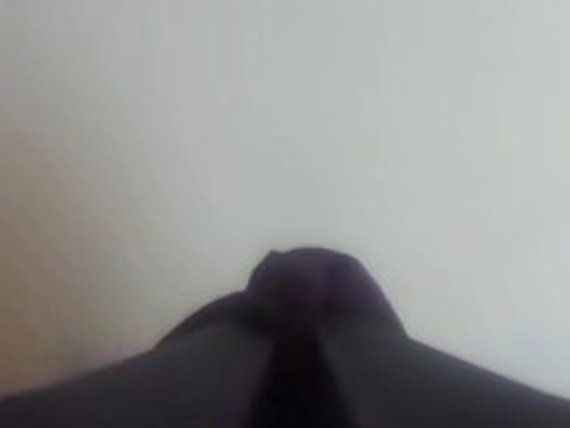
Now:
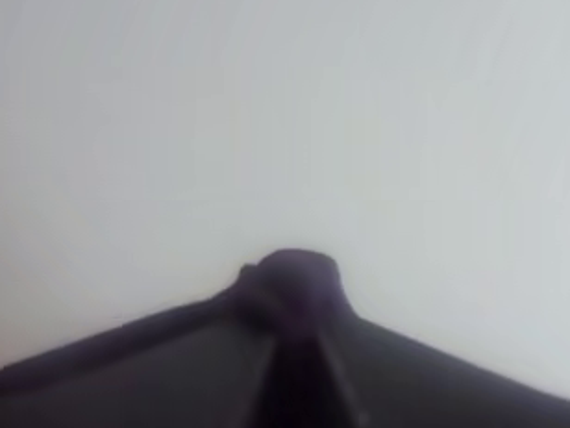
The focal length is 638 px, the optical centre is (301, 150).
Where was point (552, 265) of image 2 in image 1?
out of view
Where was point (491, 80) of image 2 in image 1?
out of view
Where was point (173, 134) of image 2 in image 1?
out of view
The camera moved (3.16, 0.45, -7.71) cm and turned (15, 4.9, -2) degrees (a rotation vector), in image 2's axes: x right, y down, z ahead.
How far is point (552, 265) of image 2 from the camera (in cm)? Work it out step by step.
In image 1: out of view, so can't triangulate
Depth ≈ 59.9 cm
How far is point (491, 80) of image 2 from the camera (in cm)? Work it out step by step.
In image 1: out of view, so can't triangulate
Depth ≈ 63.3 cm
